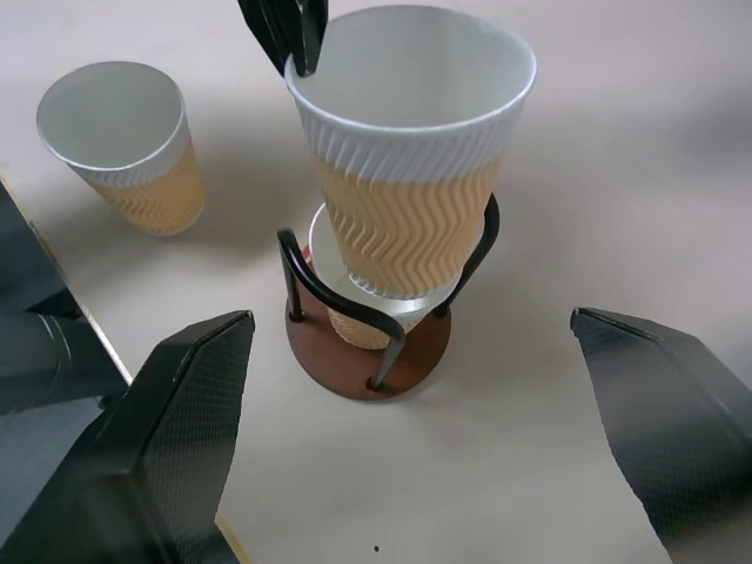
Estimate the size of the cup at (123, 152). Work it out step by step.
Actual size: about 7.1 cm
Edges: (93, 186), (179, 91)
Size in pixels = sqrt((179 - 93)^2 + (186 - 91)^2) = 128 px
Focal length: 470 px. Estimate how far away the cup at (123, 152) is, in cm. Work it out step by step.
Distance = focal length * actual size / size in pixels = 470 * 7.1 / 128 = 26.1 cm
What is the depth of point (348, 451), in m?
0.269
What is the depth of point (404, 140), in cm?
12.2
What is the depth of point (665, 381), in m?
0.071
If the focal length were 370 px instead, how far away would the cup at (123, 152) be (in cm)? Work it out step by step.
Distance = focal length * actual size / size in pixels = 370 * 7.1 / 128 = 20.5 cm
